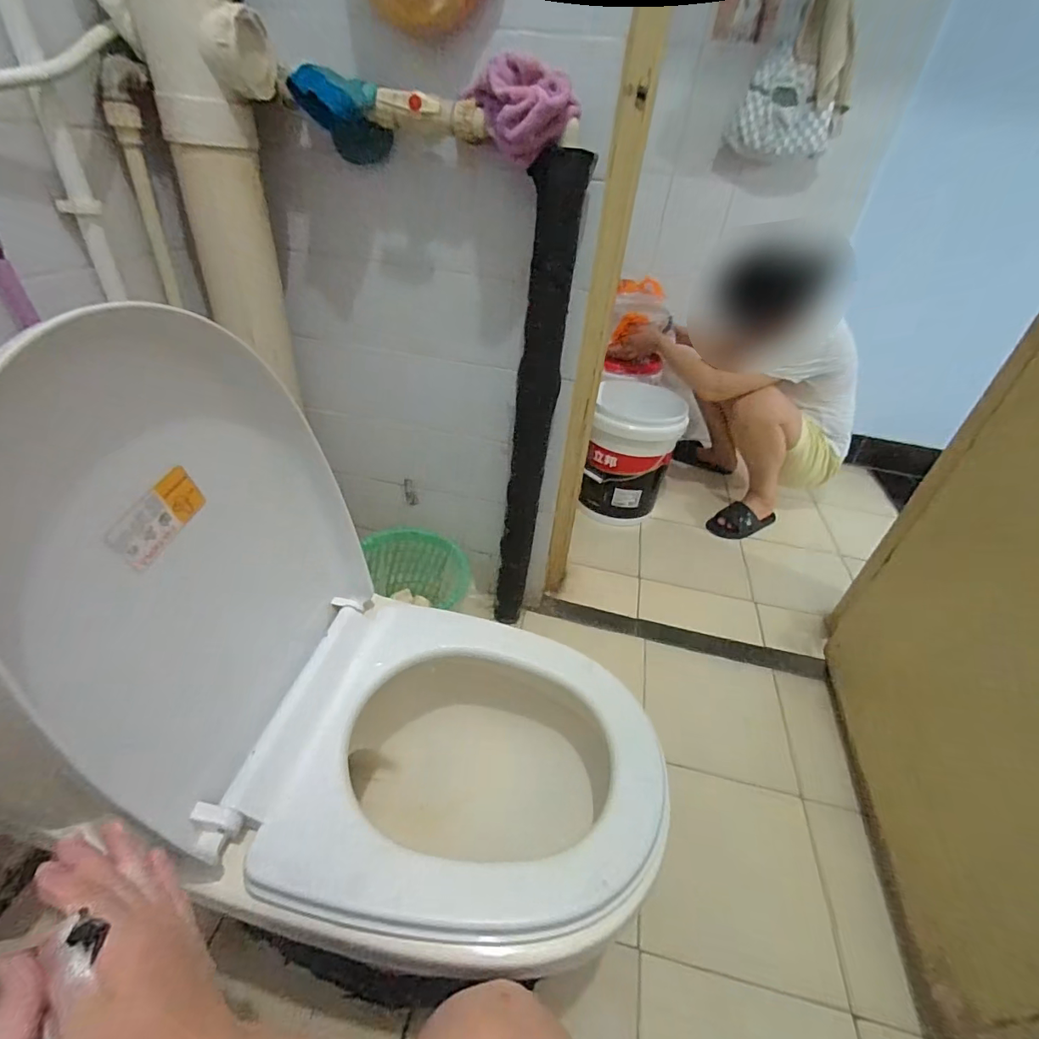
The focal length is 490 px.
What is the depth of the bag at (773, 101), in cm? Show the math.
Opposite edges: (780, 43), (779, 159)
Real size ≈ 32.0 cm
Apparent size = √((780 − 779)² + (159 − 43)²) = 116 px
Distance from the camera = focal length × real size ÷ apparent size = 490 × 32.0 ÷ 116 = 135.2 cm
